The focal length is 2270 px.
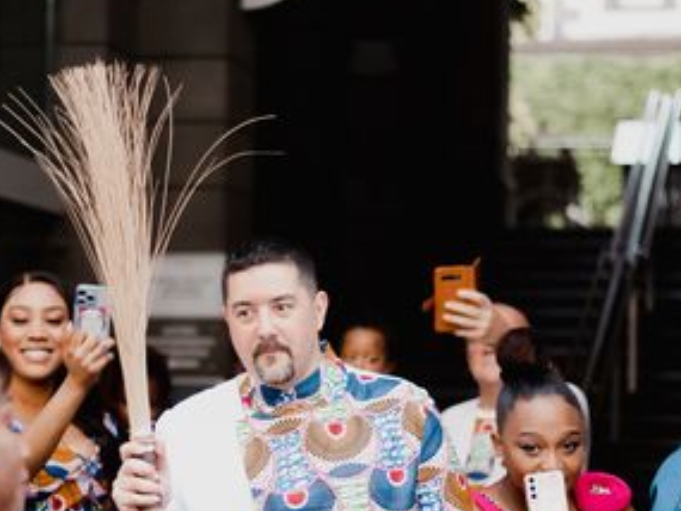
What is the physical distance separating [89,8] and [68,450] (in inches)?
260

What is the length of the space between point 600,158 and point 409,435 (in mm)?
32263

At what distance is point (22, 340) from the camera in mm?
5922

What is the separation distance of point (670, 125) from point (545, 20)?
3265 cm

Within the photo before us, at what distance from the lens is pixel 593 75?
47101 millimetres

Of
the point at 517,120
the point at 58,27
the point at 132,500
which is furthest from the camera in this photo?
the point at 517,120

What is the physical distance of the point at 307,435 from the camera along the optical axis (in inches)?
194

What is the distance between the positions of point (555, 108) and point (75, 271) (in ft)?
116

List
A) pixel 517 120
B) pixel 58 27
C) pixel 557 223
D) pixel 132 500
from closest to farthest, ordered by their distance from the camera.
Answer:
pixel 132 500, pixel 58 27, pixel 557 223, pixel 517 120

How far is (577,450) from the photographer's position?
5.42 metres

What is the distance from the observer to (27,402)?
5.93m

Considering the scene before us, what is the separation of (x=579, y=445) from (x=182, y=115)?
756 centimetres

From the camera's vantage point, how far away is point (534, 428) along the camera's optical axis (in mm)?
5361

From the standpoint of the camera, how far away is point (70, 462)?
5.94m

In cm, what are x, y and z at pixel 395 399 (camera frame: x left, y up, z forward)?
(-12, -32, 499)

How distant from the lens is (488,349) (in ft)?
24.3

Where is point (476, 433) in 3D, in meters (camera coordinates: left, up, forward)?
(-0.45, -0.59, 7.48)

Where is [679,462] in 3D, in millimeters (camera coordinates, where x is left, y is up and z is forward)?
(-838, -510, 5605)

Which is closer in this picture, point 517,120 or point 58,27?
point 58,27

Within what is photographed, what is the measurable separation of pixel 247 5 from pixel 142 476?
8.38 meters

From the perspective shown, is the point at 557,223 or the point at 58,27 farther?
the point at 557,223

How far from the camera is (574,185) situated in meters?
27.0

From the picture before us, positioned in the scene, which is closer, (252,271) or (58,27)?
(252,271)
